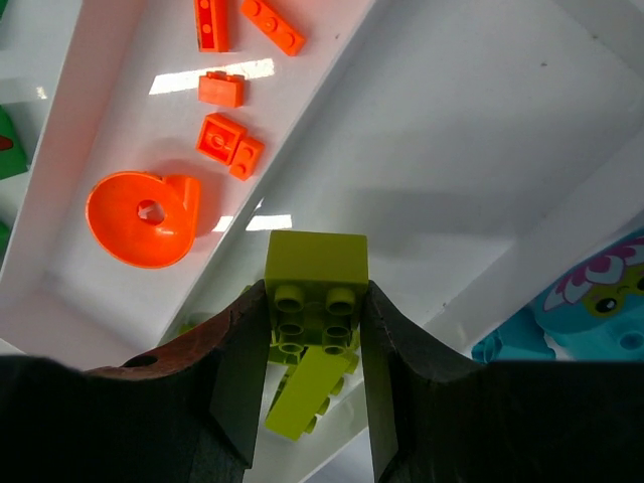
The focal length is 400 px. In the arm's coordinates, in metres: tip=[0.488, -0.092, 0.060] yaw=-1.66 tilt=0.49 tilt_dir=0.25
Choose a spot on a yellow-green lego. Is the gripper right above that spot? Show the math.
Yellow-green lego: at (316, 274)
Going straight down, the gripper lands at: (315, 288)
Gap right in the picture ≈ 0.004 m
Gap up in the picture ≈ 0.013 m
Picture right, in the arm's axes = (cos(yaw), sin(yaw)) = (cos(-1.66), sin(-1.66)) = (-0.089, -0.996)
Picture up, in the arm's axes = (-sin(yaw), cos(yaw)) = (0.996, -0.089)
Move = gap right × picture right + gap up × picture up = 0.004 × (-0.089, -0.996) + 0.013 × (0.996, -0.089) = (0.013, -0.005) m
Goal = tip + move = (0.488, -0.092) + (0.013, -0.005) = (0.501, -0.097) m
Distance to move = √(0.013² + (-0.005)²) = 0.014 m
Lined up (within 0.02 m)? 0.014 < 0.02, so yes
